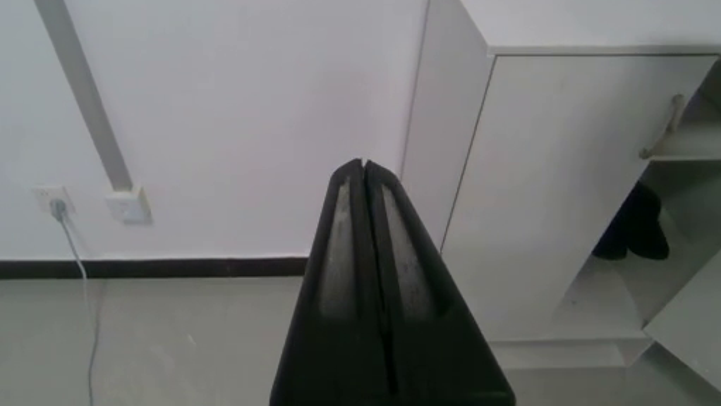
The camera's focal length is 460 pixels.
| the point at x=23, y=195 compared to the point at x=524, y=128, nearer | point at x=524, y=128 |
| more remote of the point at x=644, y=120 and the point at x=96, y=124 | point at x=96, y=124 |
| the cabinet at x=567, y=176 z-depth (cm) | 58.4 |
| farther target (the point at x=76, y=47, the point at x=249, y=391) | point at x=249, y=391 |
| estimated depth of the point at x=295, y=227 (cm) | 102.5 |
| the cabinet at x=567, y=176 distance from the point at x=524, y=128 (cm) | 11.5 |
